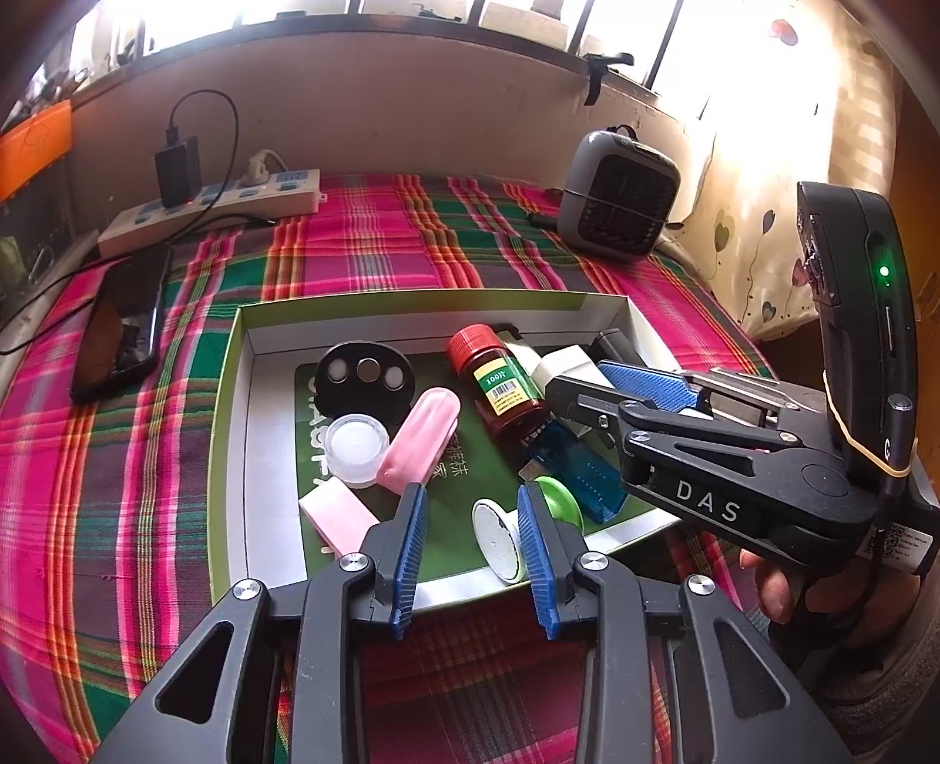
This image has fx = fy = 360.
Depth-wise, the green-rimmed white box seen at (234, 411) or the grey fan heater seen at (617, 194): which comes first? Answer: The green-rimmed white box
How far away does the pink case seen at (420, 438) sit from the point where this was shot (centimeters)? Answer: 14.0 cm
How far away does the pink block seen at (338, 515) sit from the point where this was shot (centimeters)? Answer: 11.4 cm
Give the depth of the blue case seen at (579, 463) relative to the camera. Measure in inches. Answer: 6.3 in
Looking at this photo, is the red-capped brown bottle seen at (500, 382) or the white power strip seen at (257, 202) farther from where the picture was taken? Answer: The white power strip
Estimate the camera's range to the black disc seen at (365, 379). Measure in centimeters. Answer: 15.3 cm
